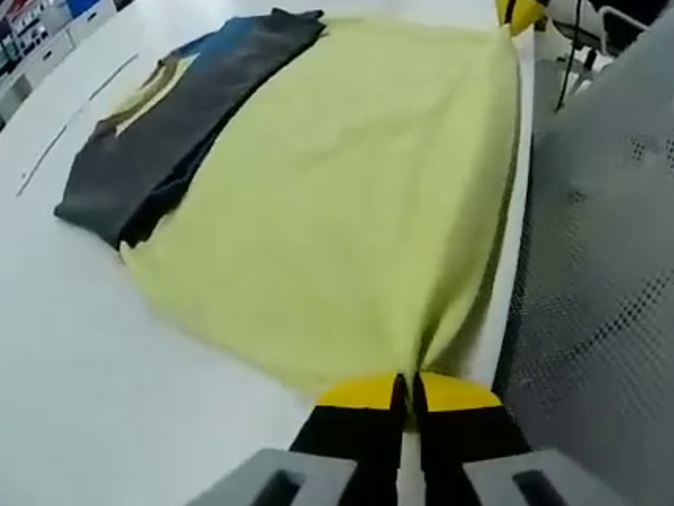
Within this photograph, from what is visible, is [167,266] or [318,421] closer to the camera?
[318,421]

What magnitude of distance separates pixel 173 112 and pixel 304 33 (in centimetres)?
16.0

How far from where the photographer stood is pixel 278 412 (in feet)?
0.473

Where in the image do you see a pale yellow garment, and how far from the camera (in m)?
(343, 178), 0.198 m

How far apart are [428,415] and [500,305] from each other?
0.091m

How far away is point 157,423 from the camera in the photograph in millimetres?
147

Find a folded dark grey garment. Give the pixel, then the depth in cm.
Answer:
(186, 109), 26.4 cm

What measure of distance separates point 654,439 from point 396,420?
0.089m

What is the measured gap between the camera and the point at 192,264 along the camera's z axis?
7.37 inches

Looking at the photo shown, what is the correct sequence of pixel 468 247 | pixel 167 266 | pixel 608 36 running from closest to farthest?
pixel 468 247 → pixel 167 266 → pixel 608 36

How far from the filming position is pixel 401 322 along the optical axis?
0.455ft

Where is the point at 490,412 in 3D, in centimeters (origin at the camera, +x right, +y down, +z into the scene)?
(4.2, 4.7, 8.0)

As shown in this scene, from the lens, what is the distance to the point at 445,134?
0.201 m

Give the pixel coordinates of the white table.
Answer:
(60, 384)

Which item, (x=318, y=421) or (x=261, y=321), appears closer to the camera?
(x=318, y=421)

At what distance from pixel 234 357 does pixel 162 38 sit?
1.715ft

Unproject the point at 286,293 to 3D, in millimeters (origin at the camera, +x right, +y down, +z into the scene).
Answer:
(-26, 20, 168)

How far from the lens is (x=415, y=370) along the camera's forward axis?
0.125 m

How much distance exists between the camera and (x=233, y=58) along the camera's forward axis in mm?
297

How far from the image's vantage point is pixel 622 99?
4.55 inches
